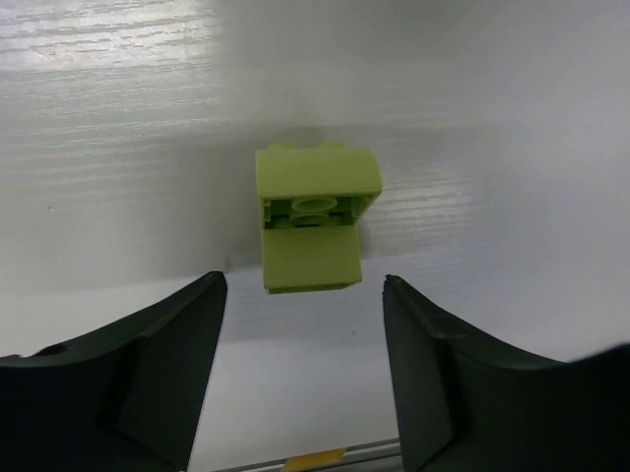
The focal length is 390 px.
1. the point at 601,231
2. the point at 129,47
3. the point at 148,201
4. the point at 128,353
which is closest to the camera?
the point at 128,353

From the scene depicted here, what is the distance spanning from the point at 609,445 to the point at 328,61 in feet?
0.396

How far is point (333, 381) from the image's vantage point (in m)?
0.195

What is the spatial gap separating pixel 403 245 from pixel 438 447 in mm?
94

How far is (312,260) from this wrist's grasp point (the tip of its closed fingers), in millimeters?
28

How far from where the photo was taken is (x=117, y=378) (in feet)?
0.236

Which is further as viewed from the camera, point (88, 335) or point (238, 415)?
point (238, 415)

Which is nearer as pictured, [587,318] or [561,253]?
[561,253]

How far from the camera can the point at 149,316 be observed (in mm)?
98

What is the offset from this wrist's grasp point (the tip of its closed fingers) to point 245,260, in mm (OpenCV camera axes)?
(-22, -8, 6)

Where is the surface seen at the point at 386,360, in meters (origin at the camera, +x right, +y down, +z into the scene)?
(0.036, 0.060, 0.193)

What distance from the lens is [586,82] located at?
0.141m

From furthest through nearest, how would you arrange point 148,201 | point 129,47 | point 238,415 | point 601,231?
point 238,415 → point 601,231 → point 148,201 → point 129,47

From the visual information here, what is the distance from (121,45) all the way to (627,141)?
0.622 feet

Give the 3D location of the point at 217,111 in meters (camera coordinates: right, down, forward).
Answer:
(-0.033, -0.043, 0.128)

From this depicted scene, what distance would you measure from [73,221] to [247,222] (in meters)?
0.062

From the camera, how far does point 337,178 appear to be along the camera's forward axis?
0.100 metres

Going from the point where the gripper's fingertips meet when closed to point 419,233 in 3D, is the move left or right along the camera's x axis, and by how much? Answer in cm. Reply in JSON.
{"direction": "right", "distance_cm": 5.0}

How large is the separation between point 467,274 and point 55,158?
16.8 cm

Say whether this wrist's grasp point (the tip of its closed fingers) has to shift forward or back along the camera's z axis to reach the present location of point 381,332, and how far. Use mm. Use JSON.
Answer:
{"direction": "forward", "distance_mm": 35}

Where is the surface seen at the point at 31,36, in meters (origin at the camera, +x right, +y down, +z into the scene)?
(-0.083, -0.059, 0.112)

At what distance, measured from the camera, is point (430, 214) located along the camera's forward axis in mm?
158

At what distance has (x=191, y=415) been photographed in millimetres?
113

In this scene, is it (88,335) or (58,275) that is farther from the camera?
(58,275)

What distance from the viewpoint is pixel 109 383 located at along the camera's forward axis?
69 mm

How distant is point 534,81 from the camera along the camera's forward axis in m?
0.138

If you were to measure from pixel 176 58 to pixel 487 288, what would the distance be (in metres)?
0.159
